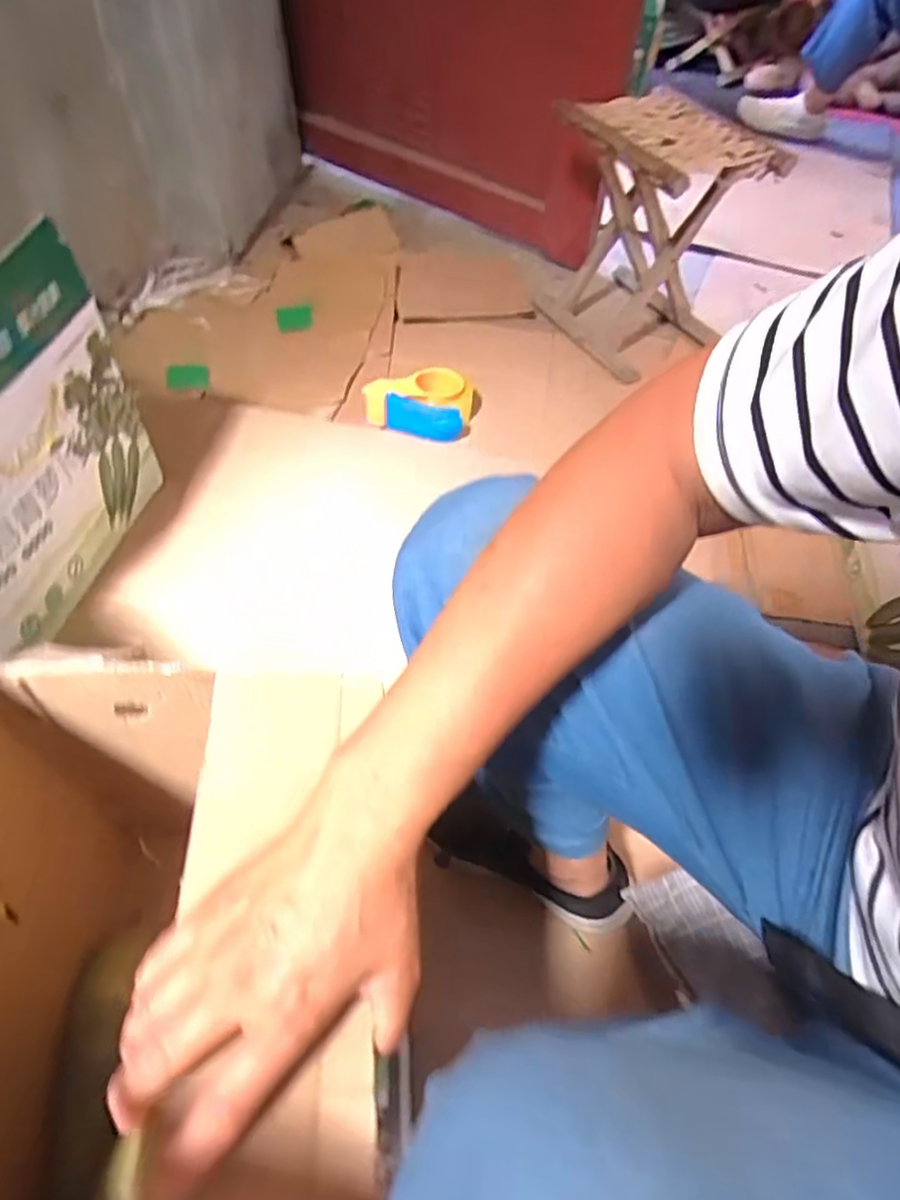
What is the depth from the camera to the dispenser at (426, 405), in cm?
107.0
